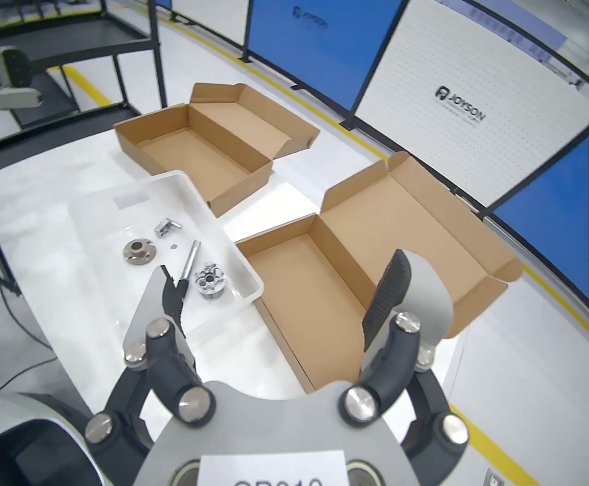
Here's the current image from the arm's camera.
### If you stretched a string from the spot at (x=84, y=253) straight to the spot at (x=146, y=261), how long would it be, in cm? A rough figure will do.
About 9 centimetres, straight-line.

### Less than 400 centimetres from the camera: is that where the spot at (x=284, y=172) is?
yes

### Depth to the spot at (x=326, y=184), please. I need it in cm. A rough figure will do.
Looks like 154 centimetres.

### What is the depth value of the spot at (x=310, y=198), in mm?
It's about 1441 millimetres away.

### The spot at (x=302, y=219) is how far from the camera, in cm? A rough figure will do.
It's 47 centimetres away.

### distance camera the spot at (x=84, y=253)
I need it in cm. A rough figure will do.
Roughly 34 centimetres from the viewpoint.

